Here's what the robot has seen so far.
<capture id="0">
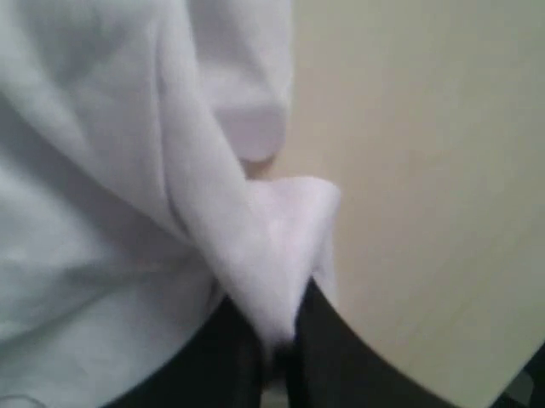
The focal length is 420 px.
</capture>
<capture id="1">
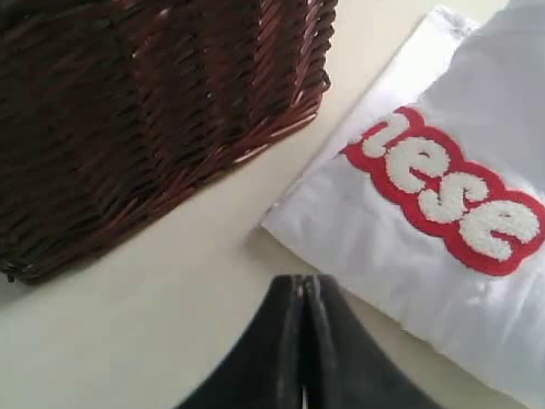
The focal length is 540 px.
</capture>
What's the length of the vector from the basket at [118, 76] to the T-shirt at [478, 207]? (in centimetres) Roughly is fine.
24 centimetres
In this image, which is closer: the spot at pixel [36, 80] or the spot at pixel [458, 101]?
the spot at pixel [36, 80]
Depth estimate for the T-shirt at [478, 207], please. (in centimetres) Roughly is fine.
35 centimetres
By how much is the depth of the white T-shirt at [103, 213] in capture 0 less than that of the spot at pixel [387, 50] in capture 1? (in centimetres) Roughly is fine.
40 centimetres
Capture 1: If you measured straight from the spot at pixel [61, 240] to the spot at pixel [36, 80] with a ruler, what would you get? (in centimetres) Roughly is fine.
14 centimetres
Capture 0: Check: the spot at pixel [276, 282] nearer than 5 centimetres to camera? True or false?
false
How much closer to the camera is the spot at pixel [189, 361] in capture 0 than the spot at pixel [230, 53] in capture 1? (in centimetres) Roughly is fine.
25 centimetres
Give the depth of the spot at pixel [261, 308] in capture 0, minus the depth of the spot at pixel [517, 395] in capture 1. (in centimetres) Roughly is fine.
-21 centimetres
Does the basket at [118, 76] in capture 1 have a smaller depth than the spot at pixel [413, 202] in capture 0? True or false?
false
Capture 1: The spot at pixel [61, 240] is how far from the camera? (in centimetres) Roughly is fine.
35 centimetres
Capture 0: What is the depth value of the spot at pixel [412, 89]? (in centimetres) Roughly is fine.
11 centimetres
